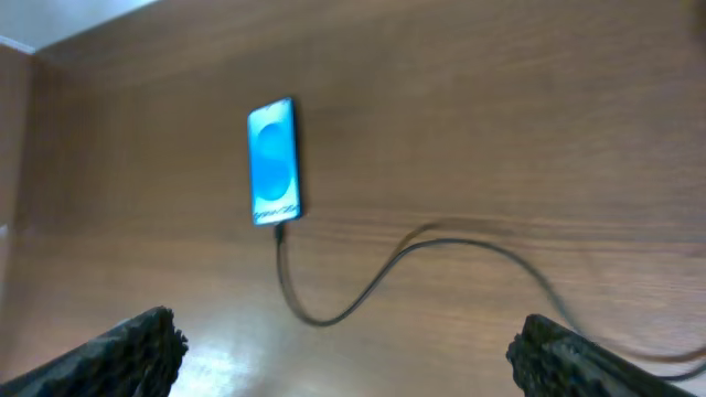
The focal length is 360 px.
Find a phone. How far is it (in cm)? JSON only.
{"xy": [270, 119], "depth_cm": 47.5}
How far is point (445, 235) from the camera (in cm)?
36.7
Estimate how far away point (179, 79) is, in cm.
59.1
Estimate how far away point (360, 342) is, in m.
0.39
